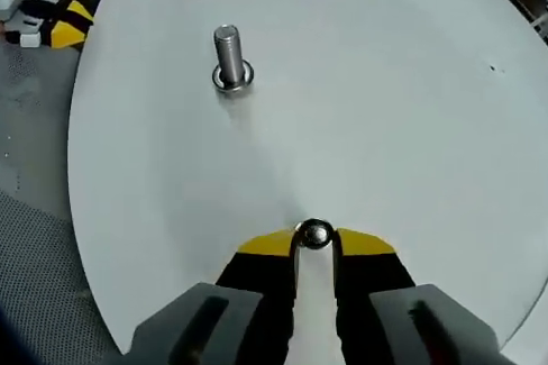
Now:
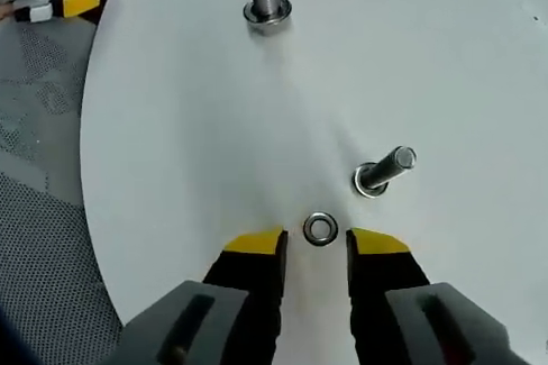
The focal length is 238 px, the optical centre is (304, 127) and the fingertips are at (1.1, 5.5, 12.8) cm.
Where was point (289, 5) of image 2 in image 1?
[252, 71]
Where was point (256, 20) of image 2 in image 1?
[223, 86]
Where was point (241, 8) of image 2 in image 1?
[211, 72]
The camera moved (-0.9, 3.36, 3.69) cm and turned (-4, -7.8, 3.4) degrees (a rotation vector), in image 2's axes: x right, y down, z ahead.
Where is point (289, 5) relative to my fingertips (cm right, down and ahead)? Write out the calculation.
In image 1: (252, 71)
Lens distortion: too large to triangulate
Depth by eye: about 16.8 cm
Right of the camera: about -1.2 cm
Down from the camera: about -9.5 cm
Offset = (right, down, depth) - fingertips = (-1.2, -9.5, 16.8) - (1.1, 5.5, 12.8) = (-2.3, -15.0, 4.0) cm
Between the fingers? no
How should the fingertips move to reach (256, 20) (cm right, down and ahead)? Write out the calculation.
In image 1: (223, 86)
Lens distortion: too large to triangulate
Depth by eye: about 16.3 cm
Right of the camera: about -3.6 cm
Down from the camera: about -8.0 cm
Offset = (right, down, depth) - fingertips = (-3.6, -8.0, 16.3) - (1.1, 5.5, 12.8) = (-4.7, -13.5, 3.5) cm
Between the fingers? no
